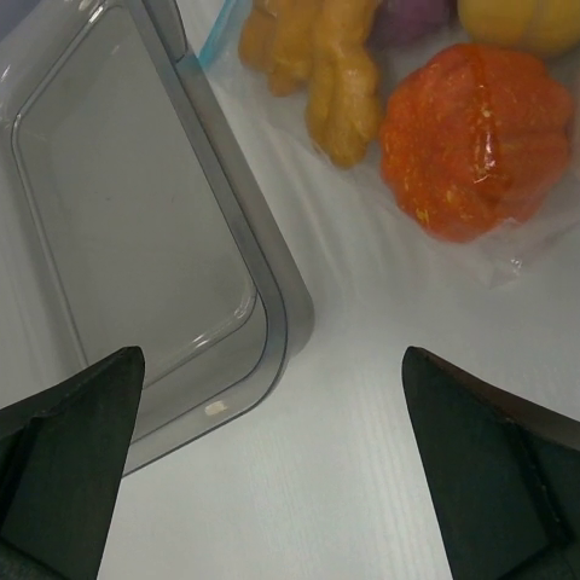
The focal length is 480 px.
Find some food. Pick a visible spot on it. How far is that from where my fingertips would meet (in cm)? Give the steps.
Where the fingertips would meet: at (271, 357), depth ≈ 14.9 cm
Food: at (474, 139), depth ≈ 17.5 cm
Ahead = object depth - fingertip depth = 17.5 - 14.9 = 2.6 cm
Right of the fingertips ≈ 7.5 cm
Down from the fingertips ≈ -7.7 cm
Straight-line distance = √(ahead² + right² + down²) = √(2.6² + 7.5² + (-7.7)²) = 11.1 cm
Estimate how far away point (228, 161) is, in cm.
32.2
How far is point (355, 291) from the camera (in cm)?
27.3
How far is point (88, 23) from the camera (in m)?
0.404
